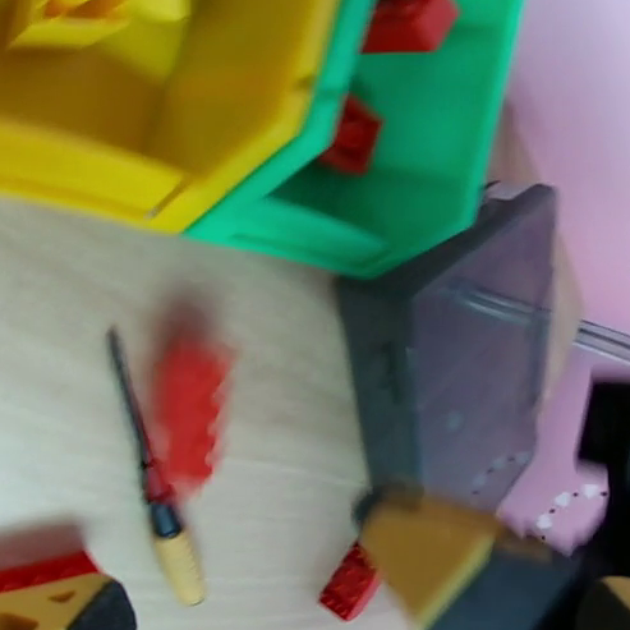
Horizontal side of the fingertips where the yellow bin at pixel (30,157) appears: left
To place the yellow bin at pixel (30,157) at the joined green bin at pixel (437,170), the robot would have to move it horizontally to the right in the image.
The depth of the joined green bin at pixel (437,170) relative to the yellow bin at pixel (30,157), from the camera's perspective: farther.
